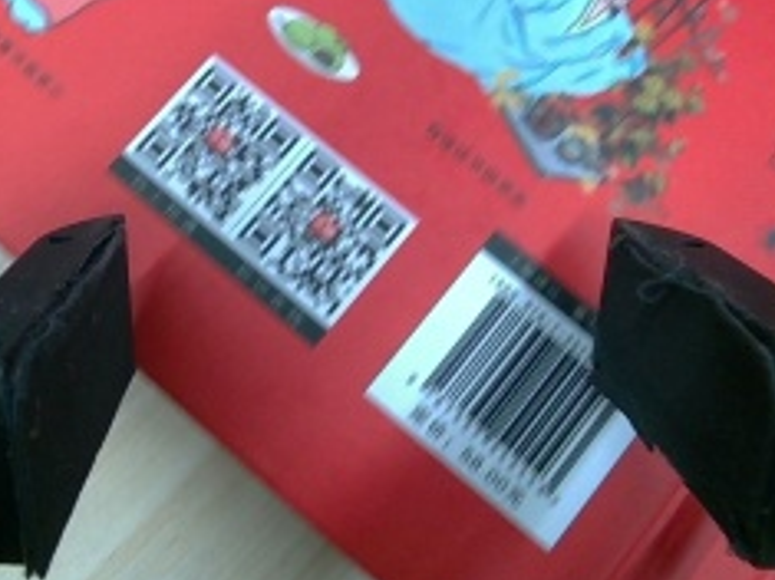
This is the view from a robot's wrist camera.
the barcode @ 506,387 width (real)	3.4 cm
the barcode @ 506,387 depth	10.3 cm
